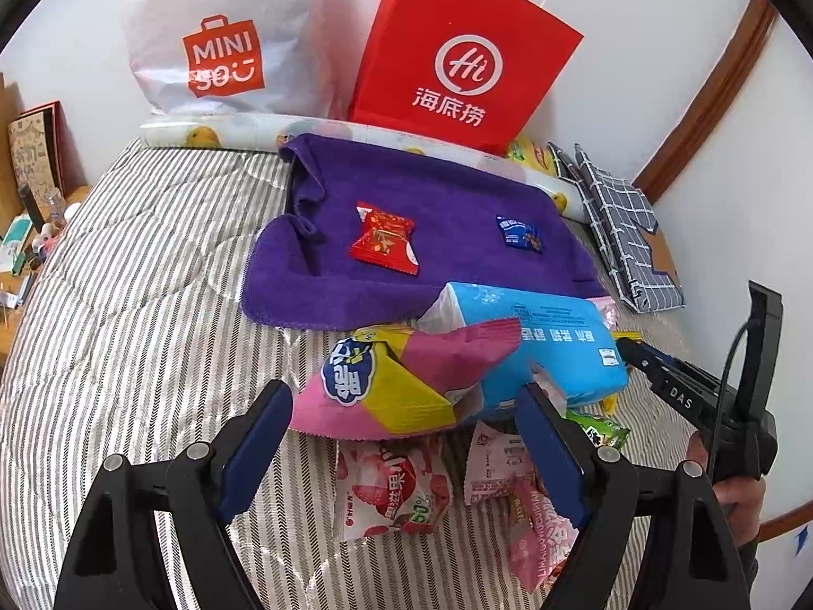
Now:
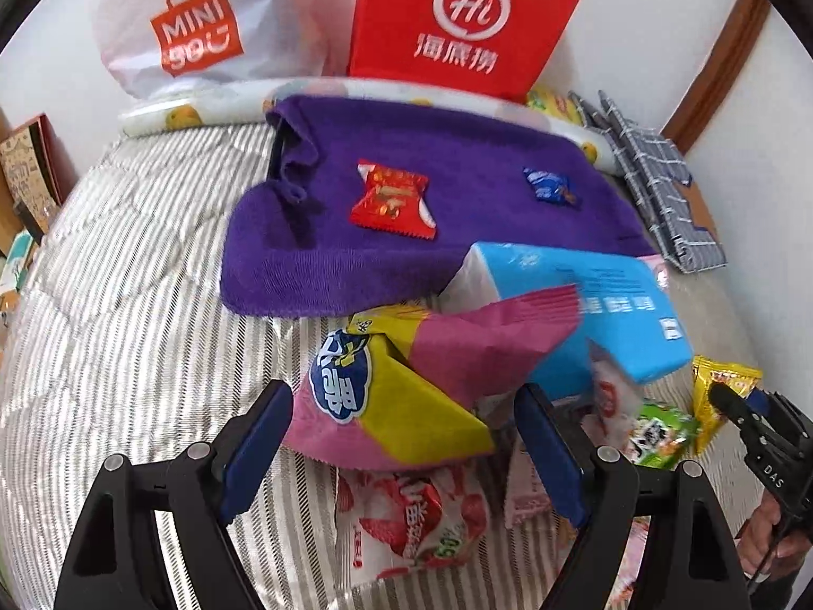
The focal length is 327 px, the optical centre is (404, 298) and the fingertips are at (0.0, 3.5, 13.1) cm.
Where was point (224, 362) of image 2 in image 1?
[243, 360]
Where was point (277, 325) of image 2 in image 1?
[287, 334]
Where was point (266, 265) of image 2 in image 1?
[285, 285]
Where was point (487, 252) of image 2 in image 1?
[458, 290]
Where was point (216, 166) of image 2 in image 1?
[232, 190]
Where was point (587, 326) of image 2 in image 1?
[531, 350]
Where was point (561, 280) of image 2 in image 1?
[514, 314]
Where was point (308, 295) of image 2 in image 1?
[317, 312]
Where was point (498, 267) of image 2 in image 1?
[465, 302]
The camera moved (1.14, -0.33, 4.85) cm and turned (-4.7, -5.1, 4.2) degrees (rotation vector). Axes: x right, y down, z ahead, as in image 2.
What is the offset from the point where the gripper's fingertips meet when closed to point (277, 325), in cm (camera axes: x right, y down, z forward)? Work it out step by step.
Match in image 1: (287, 334)
Lens distortion: small
Without the rotation = (287, 334) rotated by (4.7, 5.1, -4.2) degrees = (321, 314)
Parallax in x = 321 - 277 = 44 px
Pixels from centre = 321 - 404 = -83 px
Depth = (focal length * move right - pixels from centre * move ahead) / parallax = (327 * 1.14 - (-83) * 4.85) / 44 = (372.78 - (-402.55)) / 44 = 775.33 / 44 = 17.6 cm
Right of the camera ~ -7.2 cm
Down from the camera ~ 1.5 cm
From the fingertips = (right, down, depth) - fingertips = (-7.2, 1.5, 17.6) - (0.0, 3.5, 13.1) = (-7.2, -2.0, 4.5) cm
Would closing now pinch that exact spot? no
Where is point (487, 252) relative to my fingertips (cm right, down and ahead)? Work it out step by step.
Match in image 1: (458, 290)
Lens distortion: small
Without the rotation = (458, 290) rotated by (4.7, 5.1, -4.2) degrees = (487, 258)
Parallax in y = 258 - 252 = 6 px, too small to triangulate
Estimated depth ~ 15.6 cm
Right of the camera ~ 4.1 cm
Down from the camera ~ -2.3 cm
From the fingertips = (right, down, depth) - fingertips = (4.1, -2.3, 15.6) - (0.0, 3.5, 13.1) = (4.1, -5.8, 2.5) cm
Would closing now pinch that exact spot? no
